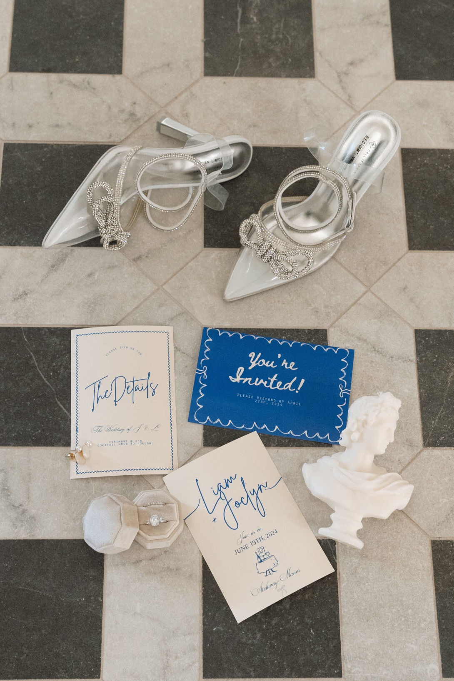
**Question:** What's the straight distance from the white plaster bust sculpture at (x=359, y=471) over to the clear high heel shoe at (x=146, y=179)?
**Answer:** About 34.8 cm

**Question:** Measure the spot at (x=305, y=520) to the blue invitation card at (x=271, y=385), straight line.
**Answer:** About 13.3 cm

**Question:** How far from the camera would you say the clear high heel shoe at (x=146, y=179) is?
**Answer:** About 64.2 cm

